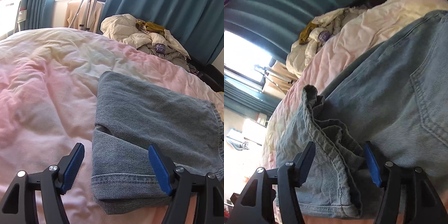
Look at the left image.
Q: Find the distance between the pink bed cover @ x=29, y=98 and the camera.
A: Maybe 6.4 inches.
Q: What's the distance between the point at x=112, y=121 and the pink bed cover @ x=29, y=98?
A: Approximately 5.7 inches.
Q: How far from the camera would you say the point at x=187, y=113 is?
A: 7.7 inches, roughly.
